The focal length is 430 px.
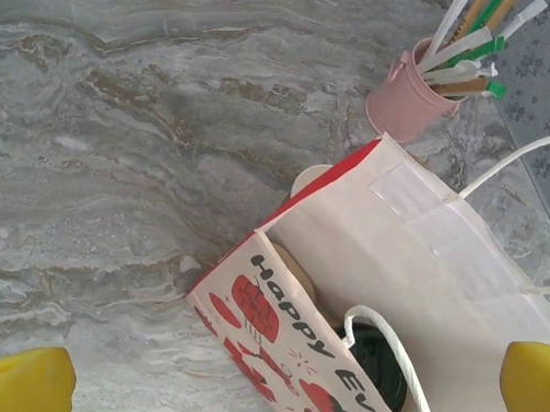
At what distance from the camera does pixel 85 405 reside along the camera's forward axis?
15.16 inches

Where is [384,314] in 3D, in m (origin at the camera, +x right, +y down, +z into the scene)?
(0.102, 0.101, 0.398)

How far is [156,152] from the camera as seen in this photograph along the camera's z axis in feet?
1.60

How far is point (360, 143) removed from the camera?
1.966ft

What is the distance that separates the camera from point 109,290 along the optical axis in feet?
1.39

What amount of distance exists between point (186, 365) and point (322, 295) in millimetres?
157

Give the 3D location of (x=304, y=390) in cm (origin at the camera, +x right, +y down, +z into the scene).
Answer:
(2.0, 12.7, 29.2)

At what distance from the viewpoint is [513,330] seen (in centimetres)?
29.2

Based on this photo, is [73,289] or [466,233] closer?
[466,233]

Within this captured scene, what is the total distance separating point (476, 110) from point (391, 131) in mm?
208

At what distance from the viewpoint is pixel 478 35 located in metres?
0.42

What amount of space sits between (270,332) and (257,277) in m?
0.06

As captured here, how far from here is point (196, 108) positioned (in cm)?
52.6

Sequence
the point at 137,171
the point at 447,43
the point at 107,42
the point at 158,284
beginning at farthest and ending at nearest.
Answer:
1. the point at 447,43
2. the point at 107,42
3. the point at 137,171
4. the point at 158,284

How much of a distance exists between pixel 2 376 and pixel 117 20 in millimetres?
542

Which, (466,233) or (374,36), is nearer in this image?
(466,233)

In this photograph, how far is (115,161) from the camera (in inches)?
18.47
